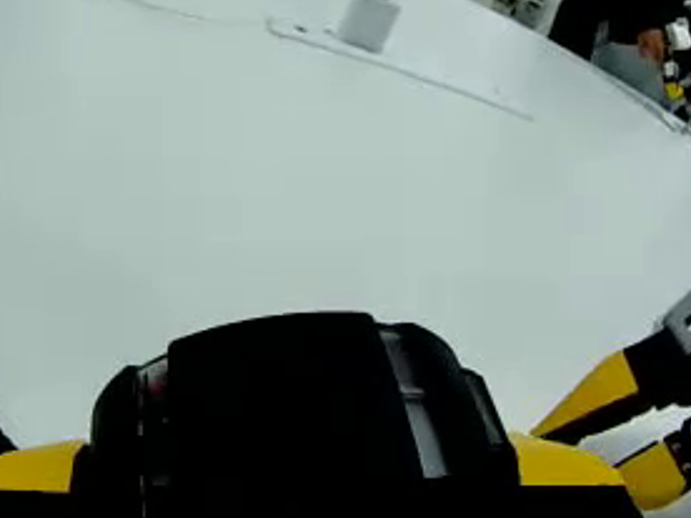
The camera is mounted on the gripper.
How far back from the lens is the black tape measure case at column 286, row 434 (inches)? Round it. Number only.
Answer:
3
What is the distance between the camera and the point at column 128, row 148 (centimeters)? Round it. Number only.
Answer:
24
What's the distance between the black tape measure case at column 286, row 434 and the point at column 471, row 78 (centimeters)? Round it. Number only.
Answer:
56
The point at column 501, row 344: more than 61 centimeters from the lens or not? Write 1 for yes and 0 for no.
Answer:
0
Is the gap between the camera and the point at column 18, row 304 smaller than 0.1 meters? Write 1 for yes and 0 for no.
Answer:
0
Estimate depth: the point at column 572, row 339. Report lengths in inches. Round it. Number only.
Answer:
11
